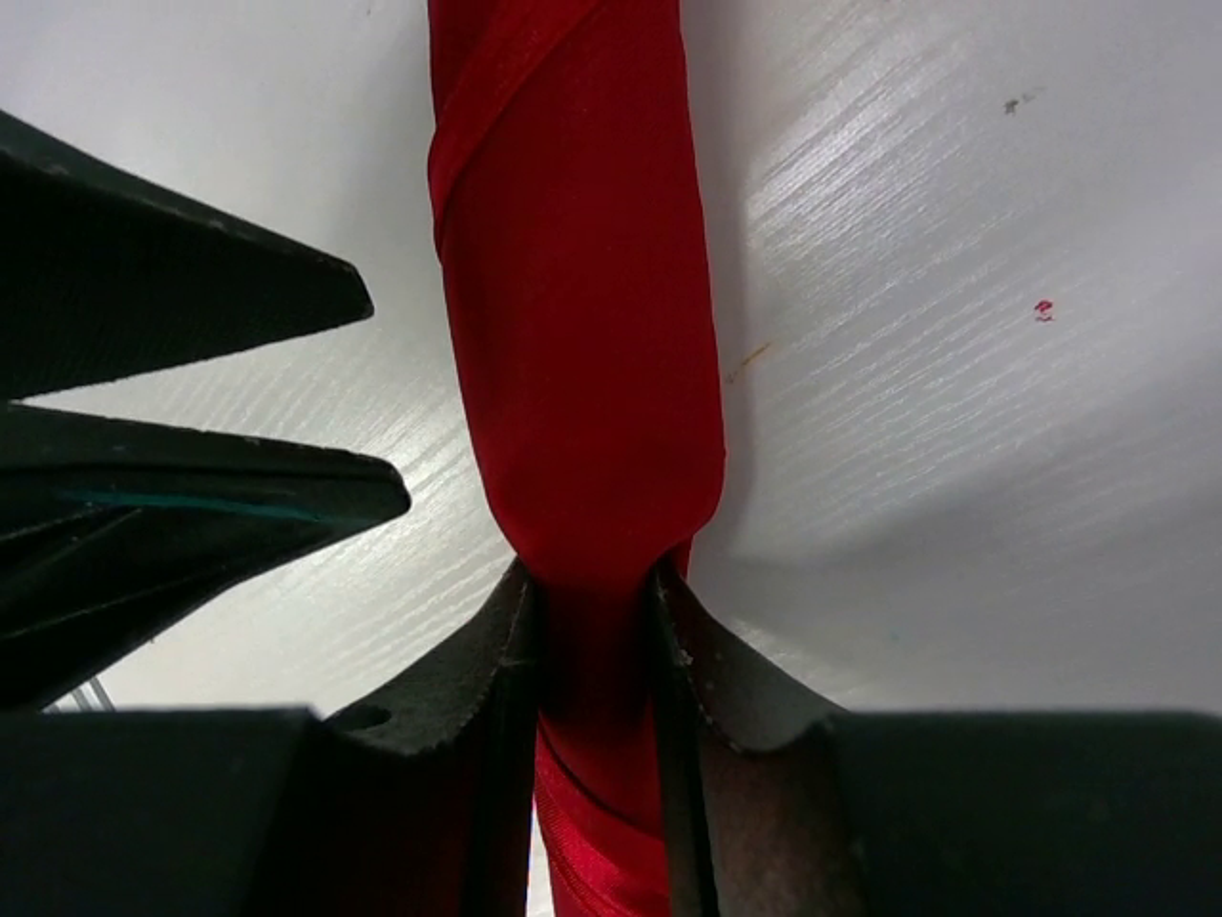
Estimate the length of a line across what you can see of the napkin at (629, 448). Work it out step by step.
Actual size ≈ 4.0 cm
Edge pixels: (479, 466), (722, 438)
Apparent size = √((722 - 479)² + (466 - 438)²) = 245 px
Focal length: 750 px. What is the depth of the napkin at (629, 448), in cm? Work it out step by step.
Distance from the camera = focal length × actual size / apparent size = 750 × 4.0 / 245 = 12.2 cm
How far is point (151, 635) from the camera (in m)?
0.105
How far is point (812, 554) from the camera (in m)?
0.133
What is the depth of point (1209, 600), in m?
0.105
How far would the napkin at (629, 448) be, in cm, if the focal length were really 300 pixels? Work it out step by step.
Distance from the camera = focal length × actual size / apparent size = 300 × 4.0 / 245 = 4.9 cm
